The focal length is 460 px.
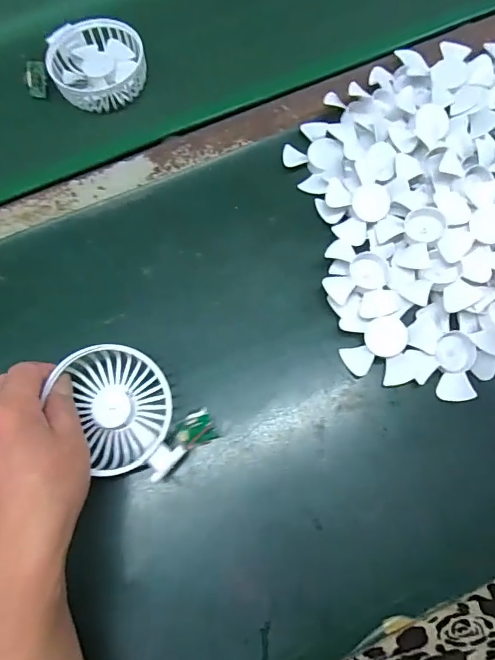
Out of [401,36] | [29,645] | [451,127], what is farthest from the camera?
[401,36]

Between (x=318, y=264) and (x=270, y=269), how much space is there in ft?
0.134

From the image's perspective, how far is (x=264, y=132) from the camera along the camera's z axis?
0.430m

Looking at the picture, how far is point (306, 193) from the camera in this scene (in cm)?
40.5

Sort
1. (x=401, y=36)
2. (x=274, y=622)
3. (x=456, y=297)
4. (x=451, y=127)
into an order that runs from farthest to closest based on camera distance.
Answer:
(x=401, y=36)
(x=451, y=127)
(x=456, y=297)
(x=274, y=622)

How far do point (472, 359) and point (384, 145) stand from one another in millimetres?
192

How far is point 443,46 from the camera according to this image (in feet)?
1.372

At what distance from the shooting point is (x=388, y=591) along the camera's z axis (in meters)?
0.322

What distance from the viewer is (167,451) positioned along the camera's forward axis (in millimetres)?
327

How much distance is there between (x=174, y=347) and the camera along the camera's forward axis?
1.219 feet

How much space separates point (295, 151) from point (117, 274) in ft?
0.634

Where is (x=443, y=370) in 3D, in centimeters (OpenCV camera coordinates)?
(15.3, 3.2, 35.9)

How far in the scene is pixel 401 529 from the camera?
0.335 meters

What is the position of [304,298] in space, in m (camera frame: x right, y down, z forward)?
(0.047, -0.026, 0.382)

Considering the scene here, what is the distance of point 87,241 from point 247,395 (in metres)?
0.192

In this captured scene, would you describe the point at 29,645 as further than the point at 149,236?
No

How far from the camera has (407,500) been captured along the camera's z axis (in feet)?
1.119

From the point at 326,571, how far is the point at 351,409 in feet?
0.385

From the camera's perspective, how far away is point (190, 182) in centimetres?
41.4

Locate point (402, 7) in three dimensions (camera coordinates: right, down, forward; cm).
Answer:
(21.5, -44.5, 63.4)

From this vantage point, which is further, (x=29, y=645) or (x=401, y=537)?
(x=401, y=537)

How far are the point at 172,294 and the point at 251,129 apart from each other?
177 millimetres

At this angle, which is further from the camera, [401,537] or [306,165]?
[306,165]
